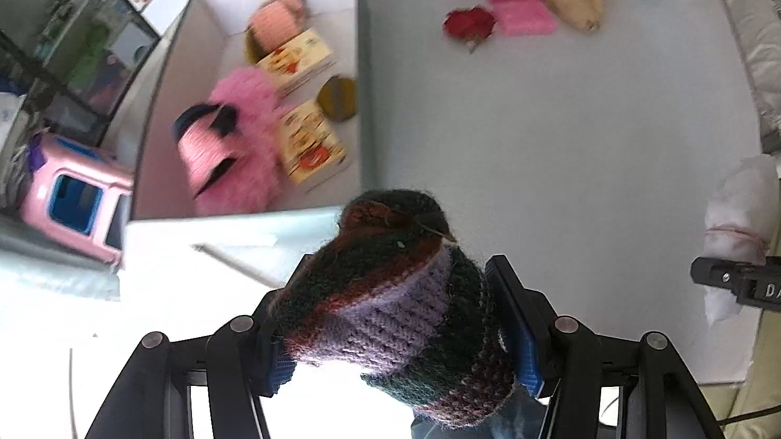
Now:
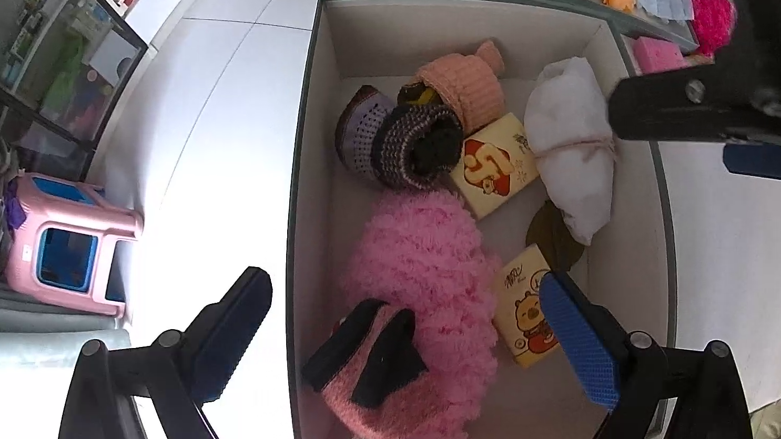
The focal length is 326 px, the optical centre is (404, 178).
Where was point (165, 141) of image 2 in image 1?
hidden
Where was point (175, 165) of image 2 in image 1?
hidden
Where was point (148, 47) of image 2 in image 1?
[161, 38]
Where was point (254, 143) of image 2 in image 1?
hidden
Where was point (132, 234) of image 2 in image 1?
hidden
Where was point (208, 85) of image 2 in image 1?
hidden
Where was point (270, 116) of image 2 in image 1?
hidden
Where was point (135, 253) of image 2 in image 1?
hidden
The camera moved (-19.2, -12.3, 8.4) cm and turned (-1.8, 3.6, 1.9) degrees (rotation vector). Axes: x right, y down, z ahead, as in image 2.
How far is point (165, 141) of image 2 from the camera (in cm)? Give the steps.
Match in image 1: hidden, so can't triangulate
Depth by eye ≈ 87.0 cm
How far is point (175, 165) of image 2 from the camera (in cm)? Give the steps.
Match in image 1: hidden, so can't triangulate
Depth by eye ≈ 84.8 cm
